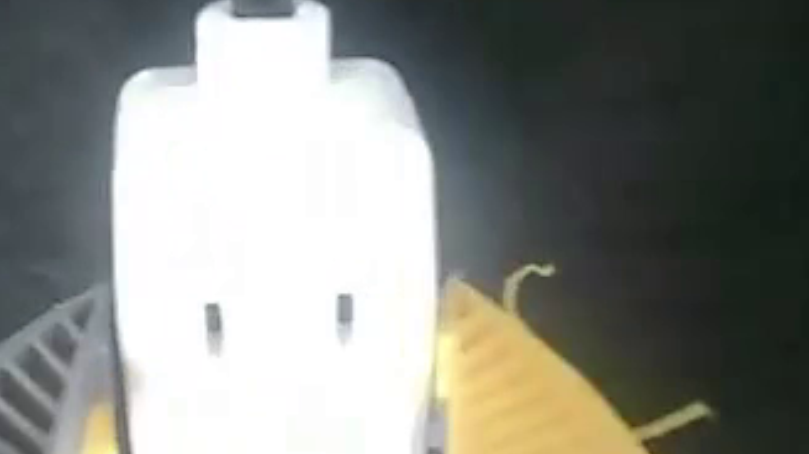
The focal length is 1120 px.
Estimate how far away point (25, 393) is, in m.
0.106
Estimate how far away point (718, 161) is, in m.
0.151
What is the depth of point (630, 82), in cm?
14.5
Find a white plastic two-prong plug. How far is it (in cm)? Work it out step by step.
Pixel: (272, 186)
Edge pixels: (114, 280), (434, 270)
Size in pixels = sqrt((434 - 114)**2 + (280 - 270)**2) = 320 px
Physical size ~ 3.4 cm
Depth = focal length * physical size / size in pixels = 1120 * 3.4 / 320 = 11.9 cm
